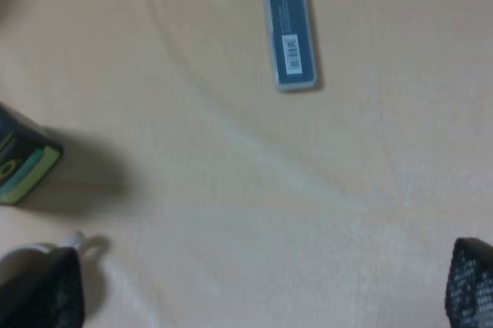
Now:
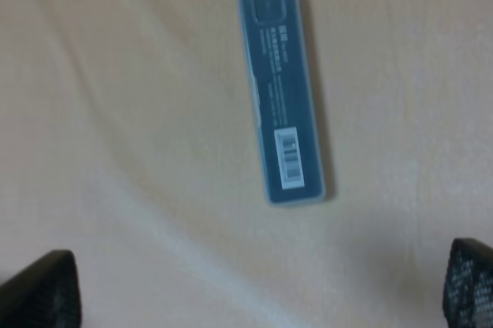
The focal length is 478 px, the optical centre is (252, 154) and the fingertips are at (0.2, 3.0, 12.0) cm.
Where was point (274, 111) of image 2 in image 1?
[282, 23]
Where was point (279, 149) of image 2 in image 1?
[285, 48]
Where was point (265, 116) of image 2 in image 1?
[276, 26]
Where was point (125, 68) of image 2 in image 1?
out of view
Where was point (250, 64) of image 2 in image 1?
out of view
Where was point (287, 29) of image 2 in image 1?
out of view
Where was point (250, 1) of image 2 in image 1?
out of view
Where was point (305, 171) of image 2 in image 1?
[303, 62]
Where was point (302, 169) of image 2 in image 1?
[301, 62]
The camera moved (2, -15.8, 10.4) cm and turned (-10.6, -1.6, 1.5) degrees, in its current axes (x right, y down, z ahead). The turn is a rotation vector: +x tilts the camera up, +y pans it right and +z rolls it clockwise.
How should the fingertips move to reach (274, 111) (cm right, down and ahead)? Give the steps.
In image 1: (282, 23)
Lens distortion: small
With the camera's turn undone = (282, 23) rotated by (10.6, 1.6, -1.5) degrees = (293, -80)
Disparity in y = -80 − 111 = -191 px
Pixels from centre = -80 − 154 = -234 px
Depth = (focal length × move down − pixels from centre × move ahead) ÷ disparity = (478 × (-15.8) − (-234) × 10.4) ÷ (-191) = (-7552.4 − (-2433.6)) ÷ (-191) = -5118.8 ÷ (-191) = 26.8 cm
Right of the camera = (x − centre x) × depth ÷ focal length = (274 − 252) × 26.8 ÷ 478 = 1.2 cm
Down from the camera = (y − centre y) × depth ÷ focal length = (111 − 154) × 26.8 ÷ 478 = -2.4 cm
From the fingertips = (right, down, depth) − fingertips = (1.2, -2.4, 26.8) − (0.2, 3.0, 12.0) = (1.0, -5.4, 14.8) cm
Would closing now pinch that exact spot? no
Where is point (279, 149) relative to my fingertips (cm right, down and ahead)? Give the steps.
In image 1: (285, 48)
Lens distortion: small
With the camera's turn undone = (285, 48) rotated by (10.6, 1.6, -1.5) degrees = (297, -51)
Disparity in y = -51 − 149 = -200 px
Pixels from centre = -51 − 154 = -205 px
Depth = (focal length × move down − pixels from centre × move ahead) ÷ disparity = (478 × (-15.8) − (-205) × 10.4) ÷ (-200) = (-7552.4 − (-2132)) ÷ (-200) = -5420.4 ÷ (-200) = 27.1 cm
Right of the camera = (x − centre x) × depth ÷ focal length = (279 − 252) × 27.1 ÷ 478 = 1.5 cm
Down from the camera = (y − centre y) × depth ÷ focal length = (149 − 154) × 27.1 ÷ 478 = -0.3 cm
From the fingertips = (right, down, depth) − fingertips = (1.5, -0.3, 27.1) − (0.2, 3.0, 12.0) = (1.3, -3.3, 15.1) cm
Would closing now pinch that exact spot? no
